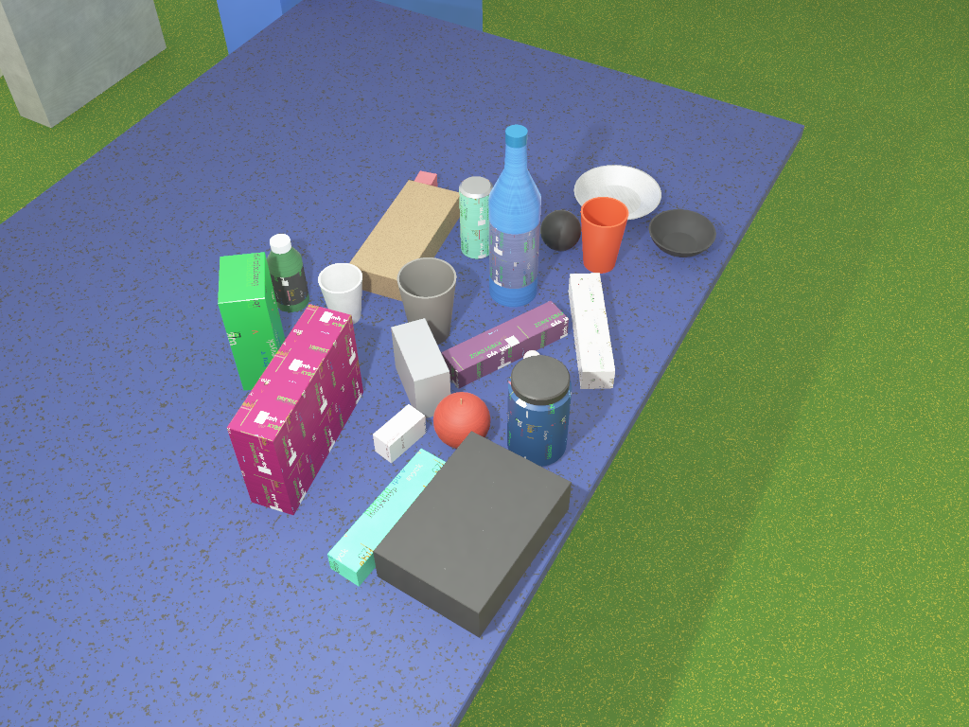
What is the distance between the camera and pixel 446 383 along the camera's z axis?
1346 millimetres

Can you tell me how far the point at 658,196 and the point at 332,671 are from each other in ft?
3.155

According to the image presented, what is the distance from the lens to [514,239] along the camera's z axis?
142.7 cm

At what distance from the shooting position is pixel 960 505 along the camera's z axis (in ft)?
7.423

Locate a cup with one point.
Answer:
[602, 238]

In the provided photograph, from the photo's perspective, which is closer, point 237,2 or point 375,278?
point 375,278

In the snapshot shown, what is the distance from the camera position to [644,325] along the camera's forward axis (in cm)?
150.4

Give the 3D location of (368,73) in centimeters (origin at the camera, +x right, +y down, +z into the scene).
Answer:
(-23.3, -58.3, 197.0)

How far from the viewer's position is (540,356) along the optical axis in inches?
49.90

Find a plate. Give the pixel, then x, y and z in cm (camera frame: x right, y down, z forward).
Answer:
(620, 187), at (23.8, -30.8, 171.8)

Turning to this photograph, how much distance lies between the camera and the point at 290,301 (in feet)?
4.953

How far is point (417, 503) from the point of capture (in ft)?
3.999

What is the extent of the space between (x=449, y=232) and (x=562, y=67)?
1.805 ft

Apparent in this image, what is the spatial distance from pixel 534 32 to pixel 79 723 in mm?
3085

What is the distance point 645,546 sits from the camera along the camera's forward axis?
2195 mm

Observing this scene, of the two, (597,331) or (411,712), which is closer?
(411,712)

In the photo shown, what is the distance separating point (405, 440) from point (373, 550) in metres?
0.181

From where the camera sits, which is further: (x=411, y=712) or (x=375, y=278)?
(x=375, y=278)

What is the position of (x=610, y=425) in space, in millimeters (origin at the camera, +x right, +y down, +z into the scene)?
(177, 87, 1376)
